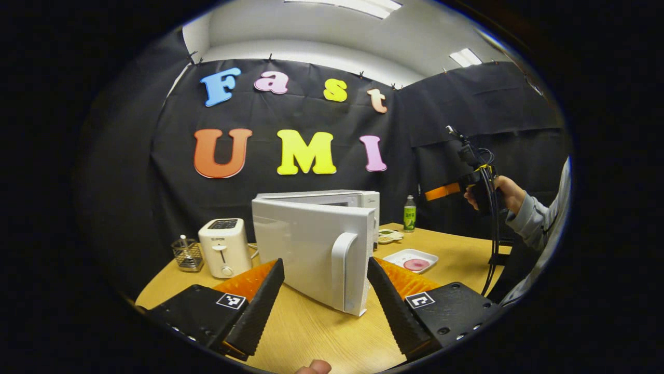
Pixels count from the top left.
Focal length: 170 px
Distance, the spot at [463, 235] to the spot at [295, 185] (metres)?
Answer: approximately 1.271 metres
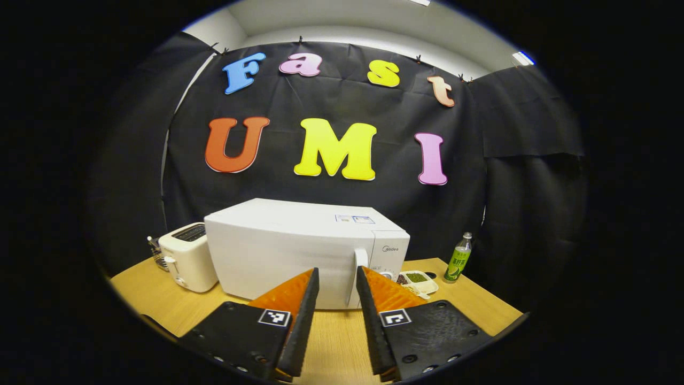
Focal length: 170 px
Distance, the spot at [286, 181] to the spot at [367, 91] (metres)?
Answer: approximately 0.649 metres
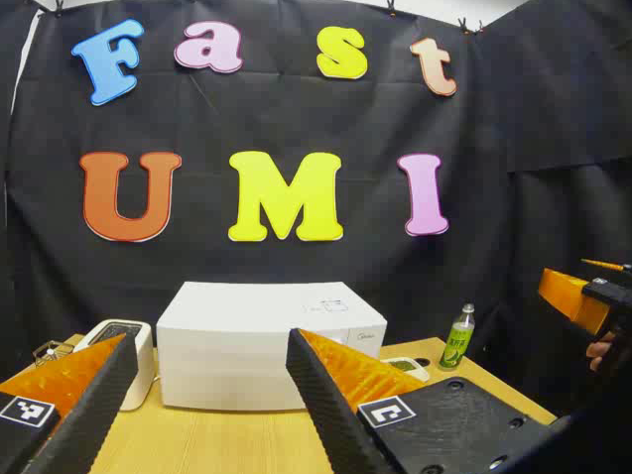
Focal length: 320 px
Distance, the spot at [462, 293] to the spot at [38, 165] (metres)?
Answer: approximately 1.582 metres
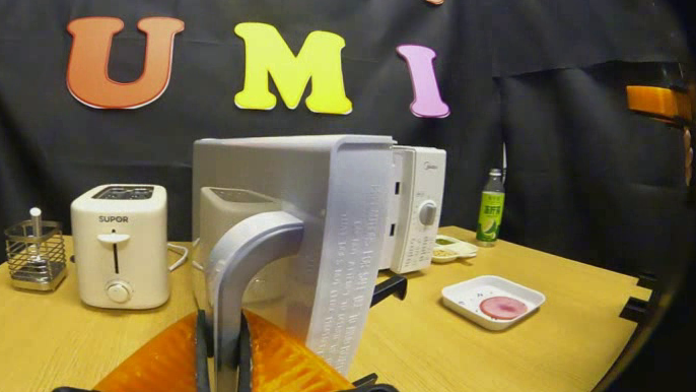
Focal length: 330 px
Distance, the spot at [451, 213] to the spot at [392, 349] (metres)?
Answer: approximately 0.936 metres
